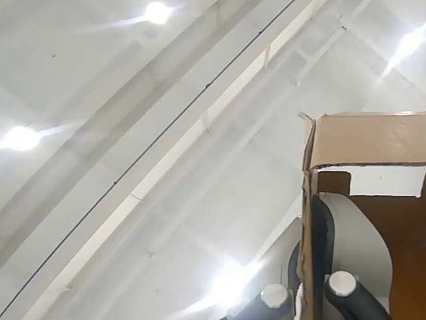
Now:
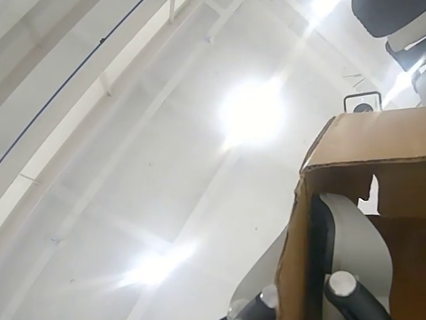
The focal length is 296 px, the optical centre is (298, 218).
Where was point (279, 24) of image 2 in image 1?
[363, 67]
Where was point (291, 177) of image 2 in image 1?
hidden
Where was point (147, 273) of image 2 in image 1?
[221, 292]
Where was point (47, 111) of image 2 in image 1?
[156, 143]
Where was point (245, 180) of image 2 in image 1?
hidden
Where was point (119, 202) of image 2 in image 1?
[204, 225]
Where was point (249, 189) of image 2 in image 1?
hidden
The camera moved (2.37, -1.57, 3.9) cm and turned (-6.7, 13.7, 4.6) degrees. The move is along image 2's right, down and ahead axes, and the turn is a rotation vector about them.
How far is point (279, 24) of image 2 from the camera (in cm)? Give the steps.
In image 1: (363, 67)
Lens distortion: too large to triangulate
Depth by eye ≈ 422.5 cm
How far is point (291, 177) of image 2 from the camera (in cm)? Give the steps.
In image 1: hidden, so can't triangulate
Depth by eye ≈ 422.7 cm
